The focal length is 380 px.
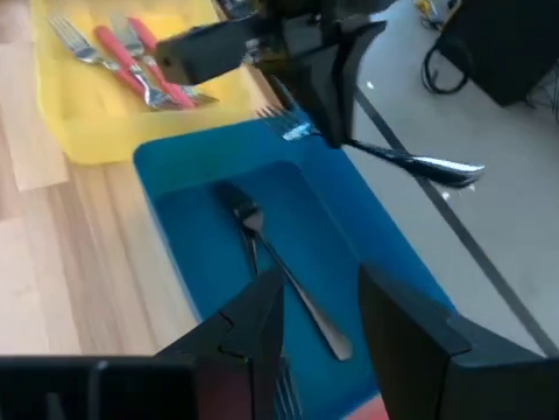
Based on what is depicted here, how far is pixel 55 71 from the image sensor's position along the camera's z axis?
0.42m

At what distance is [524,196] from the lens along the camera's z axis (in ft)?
5.87

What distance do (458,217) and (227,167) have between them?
1482 millimetres

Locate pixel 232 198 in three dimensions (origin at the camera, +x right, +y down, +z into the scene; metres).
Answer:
(-0.046, -0.011, 0.376)

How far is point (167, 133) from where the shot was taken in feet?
1.19

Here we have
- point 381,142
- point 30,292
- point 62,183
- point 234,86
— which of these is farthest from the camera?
point 381,142

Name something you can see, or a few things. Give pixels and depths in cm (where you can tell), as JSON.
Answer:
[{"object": "fork", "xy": [409, 163]}, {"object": "blue bin", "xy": [199, 233], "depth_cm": 35.5}, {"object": "yellow bin", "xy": [94, 123], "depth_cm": 32.2}]

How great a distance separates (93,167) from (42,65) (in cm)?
14.9

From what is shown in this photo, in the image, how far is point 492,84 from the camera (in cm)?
211.6

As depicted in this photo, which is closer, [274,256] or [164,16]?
[274,256]

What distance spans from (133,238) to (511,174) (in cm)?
200.4

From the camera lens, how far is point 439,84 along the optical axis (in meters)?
2.09

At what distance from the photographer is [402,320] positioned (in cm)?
7.5

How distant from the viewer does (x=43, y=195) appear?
13.43 inches

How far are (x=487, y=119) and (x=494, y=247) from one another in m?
0.86

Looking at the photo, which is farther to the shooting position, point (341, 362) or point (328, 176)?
point (328, 176)

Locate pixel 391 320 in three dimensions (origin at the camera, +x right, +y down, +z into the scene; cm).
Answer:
(2.4, 2.4, 8.0)

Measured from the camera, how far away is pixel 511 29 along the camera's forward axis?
1.92 m
